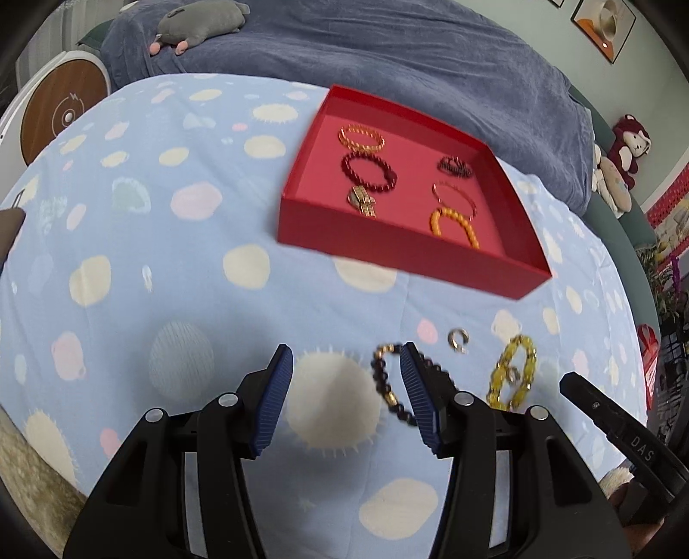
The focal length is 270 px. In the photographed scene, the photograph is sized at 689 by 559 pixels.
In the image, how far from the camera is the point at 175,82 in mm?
303

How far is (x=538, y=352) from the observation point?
8.11 inches

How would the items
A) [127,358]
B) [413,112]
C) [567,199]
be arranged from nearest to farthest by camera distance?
[127,358]
[413,112]
[567,199]

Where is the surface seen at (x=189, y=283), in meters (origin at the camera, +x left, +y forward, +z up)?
(0.104, 0.155, -0.003)

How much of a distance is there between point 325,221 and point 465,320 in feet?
0.446

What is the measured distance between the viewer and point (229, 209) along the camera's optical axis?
0.633ft

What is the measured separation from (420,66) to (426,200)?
99.6 centimetres

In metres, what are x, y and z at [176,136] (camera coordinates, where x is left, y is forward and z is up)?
(0.194, 0.227, 0.165)

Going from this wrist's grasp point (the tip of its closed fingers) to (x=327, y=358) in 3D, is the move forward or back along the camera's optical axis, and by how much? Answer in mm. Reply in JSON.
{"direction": "forward", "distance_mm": 27}

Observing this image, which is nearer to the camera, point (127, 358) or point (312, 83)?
point (127, 358)

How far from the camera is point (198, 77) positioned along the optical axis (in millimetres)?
327

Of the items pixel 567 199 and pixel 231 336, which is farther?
pixel 567 199

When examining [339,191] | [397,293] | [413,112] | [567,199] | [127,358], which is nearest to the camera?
[127,358]

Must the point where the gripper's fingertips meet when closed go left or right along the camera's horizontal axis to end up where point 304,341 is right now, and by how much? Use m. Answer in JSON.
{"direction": "left", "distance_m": 0.025}

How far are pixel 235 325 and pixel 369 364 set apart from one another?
0.087m

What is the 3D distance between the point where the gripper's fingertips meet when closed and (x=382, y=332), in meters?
0.053

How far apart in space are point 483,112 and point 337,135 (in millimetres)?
889

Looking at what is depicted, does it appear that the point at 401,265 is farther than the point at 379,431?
Yes

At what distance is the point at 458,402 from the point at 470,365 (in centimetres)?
12.7

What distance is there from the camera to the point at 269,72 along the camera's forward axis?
0.626 metres

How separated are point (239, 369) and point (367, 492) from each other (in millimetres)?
107

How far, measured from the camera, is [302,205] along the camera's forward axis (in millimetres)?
154

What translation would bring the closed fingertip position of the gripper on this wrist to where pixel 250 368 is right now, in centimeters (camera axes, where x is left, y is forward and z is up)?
(5.5, 1.1, -1.7)

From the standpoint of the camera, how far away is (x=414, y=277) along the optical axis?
20.7 centimetres

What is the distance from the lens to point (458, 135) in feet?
1.032

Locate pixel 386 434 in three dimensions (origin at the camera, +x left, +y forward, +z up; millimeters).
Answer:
(-25, 142, -95)

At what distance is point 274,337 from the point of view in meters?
0.155
